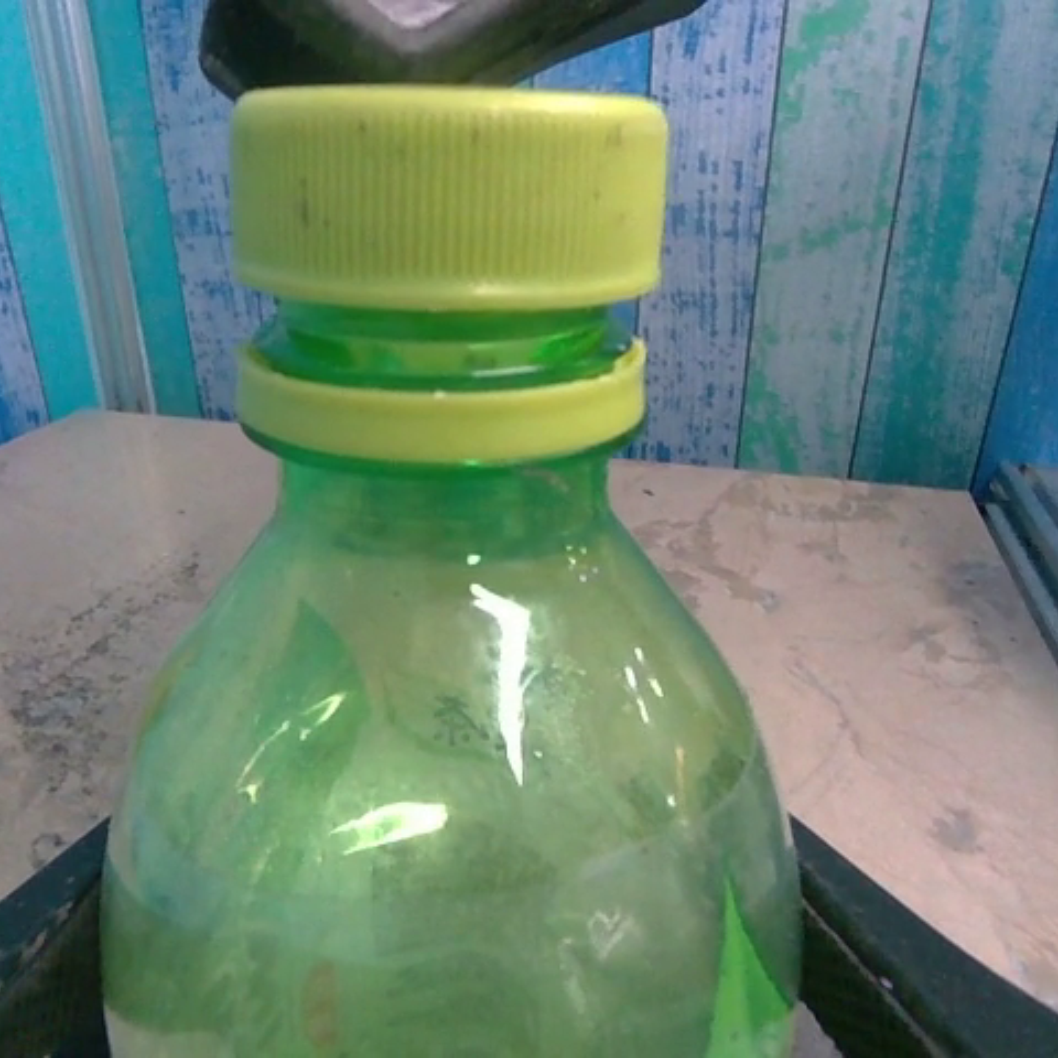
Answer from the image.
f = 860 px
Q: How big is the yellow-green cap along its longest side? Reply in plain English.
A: I make the yellow-green cap about 34 mm.
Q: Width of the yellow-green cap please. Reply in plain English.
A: Roughly 14 mm.
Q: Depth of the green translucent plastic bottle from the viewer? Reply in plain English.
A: Depth: 65 mm.
